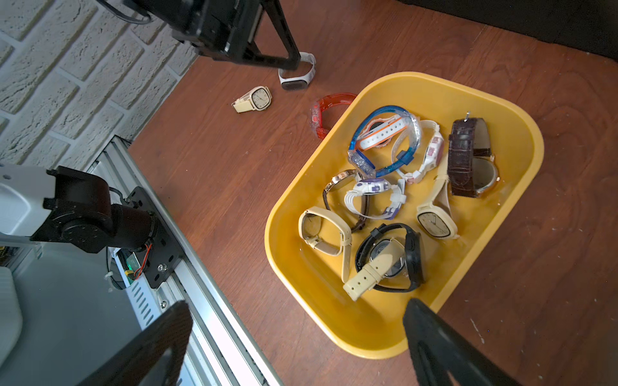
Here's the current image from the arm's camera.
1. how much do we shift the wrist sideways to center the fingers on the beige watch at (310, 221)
1.0 centimeters right
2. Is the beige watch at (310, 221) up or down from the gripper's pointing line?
down
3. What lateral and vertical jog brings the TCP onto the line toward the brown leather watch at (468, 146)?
14.6 centimeters right, then 3.5 centimeters up
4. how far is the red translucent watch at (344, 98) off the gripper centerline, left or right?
6.1 centimeters right
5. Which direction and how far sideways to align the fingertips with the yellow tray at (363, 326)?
6.1 centimeters right
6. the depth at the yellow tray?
21.0 centimeters
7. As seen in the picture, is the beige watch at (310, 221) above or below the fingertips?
above
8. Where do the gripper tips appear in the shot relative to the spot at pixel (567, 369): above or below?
above
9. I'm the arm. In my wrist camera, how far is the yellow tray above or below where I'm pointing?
11.6 centimeters down
